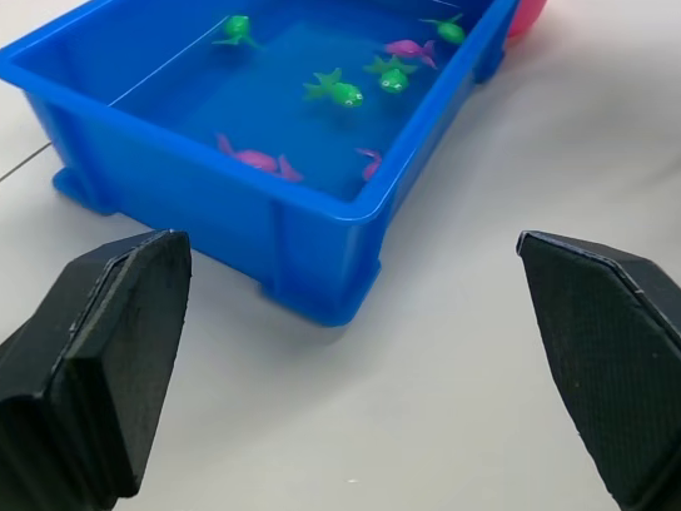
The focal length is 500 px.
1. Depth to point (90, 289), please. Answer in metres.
0.064m
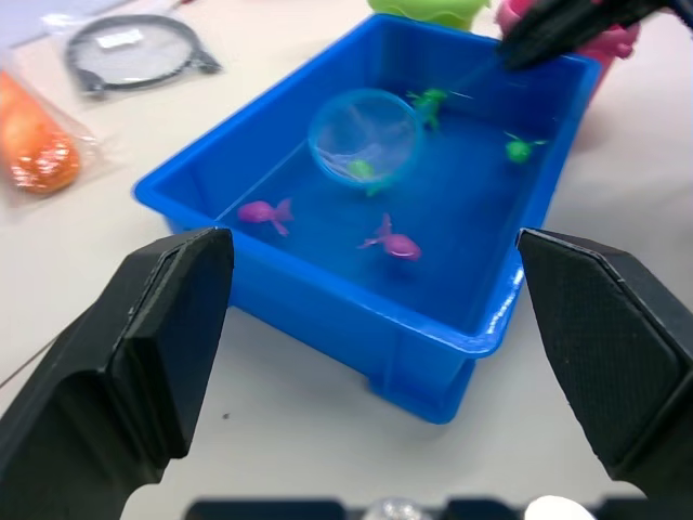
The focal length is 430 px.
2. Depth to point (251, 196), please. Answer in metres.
0.291m
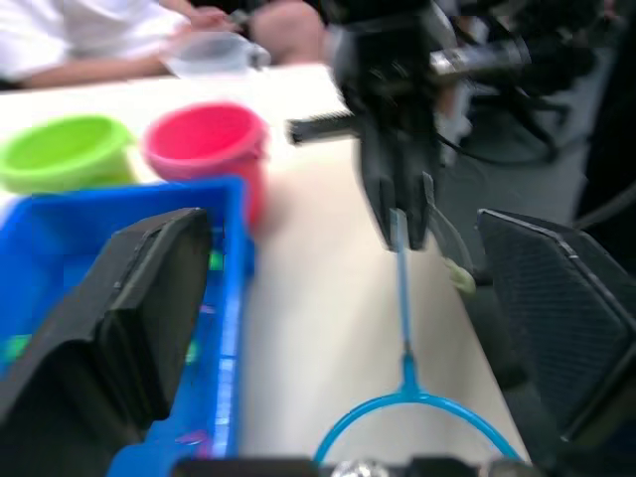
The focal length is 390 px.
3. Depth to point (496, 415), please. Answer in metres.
0.247m
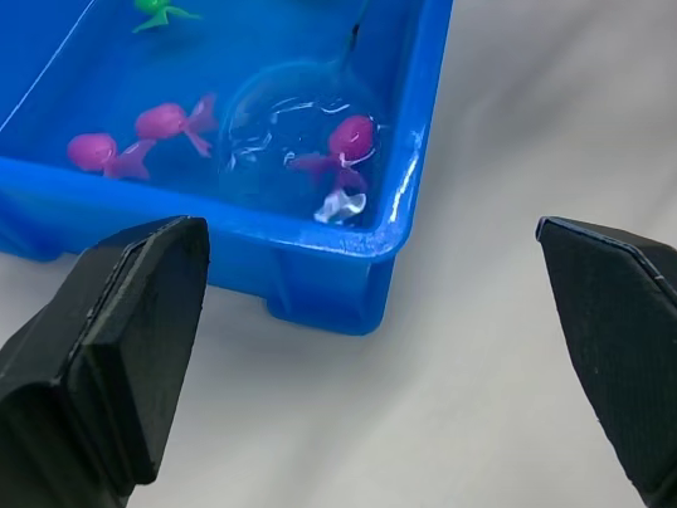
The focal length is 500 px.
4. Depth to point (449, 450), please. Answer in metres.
0.182m
